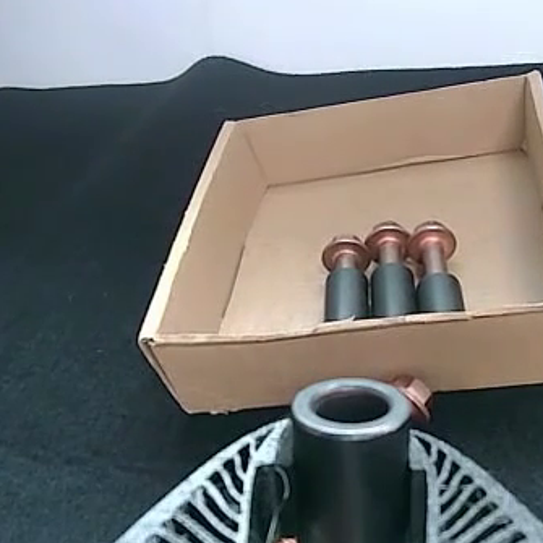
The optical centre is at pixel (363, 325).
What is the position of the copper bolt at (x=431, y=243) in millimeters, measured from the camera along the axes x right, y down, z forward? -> 27, -33, 297
